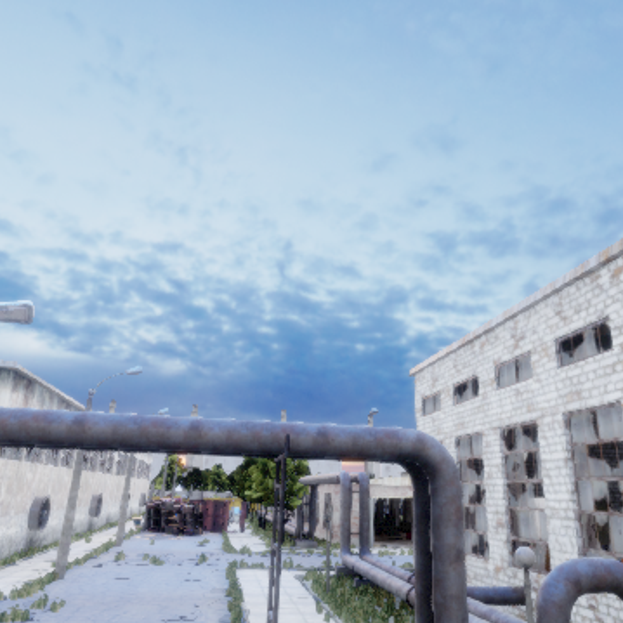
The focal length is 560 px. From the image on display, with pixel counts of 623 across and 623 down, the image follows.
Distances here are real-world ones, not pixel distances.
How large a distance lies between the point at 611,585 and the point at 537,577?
1041 cm

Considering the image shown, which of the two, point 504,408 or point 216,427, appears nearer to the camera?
point 216,427

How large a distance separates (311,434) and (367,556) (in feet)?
70.3

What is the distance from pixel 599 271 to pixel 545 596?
34.9 ft

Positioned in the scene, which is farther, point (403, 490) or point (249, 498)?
point (249, 498)

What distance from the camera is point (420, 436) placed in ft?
33.5

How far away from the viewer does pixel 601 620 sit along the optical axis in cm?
1585

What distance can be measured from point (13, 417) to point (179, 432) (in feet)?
8.69

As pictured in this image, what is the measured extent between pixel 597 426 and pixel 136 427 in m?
32.4

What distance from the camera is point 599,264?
54.6 ft

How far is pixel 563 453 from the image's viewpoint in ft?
59.6

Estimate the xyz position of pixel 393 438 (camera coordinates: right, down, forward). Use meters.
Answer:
(1.49, 2.29, 10.09)

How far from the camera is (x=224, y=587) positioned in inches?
1028

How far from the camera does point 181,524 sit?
178 ft

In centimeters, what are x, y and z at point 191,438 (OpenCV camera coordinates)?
(-201, 214, 956)

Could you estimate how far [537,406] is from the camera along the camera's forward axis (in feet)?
65.3

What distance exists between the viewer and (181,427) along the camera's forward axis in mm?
9580

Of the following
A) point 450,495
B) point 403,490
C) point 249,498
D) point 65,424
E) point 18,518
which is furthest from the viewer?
point 249,498

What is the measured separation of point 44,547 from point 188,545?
10502 millimetres

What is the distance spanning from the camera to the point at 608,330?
2331cm

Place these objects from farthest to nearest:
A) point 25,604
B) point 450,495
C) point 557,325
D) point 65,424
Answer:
point 25,604 → point 557,325 → point 450,495 → point 65,424

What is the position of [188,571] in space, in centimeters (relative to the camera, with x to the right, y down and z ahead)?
(-658, 1402, 3071)

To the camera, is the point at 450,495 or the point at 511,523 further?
the point at 511,523
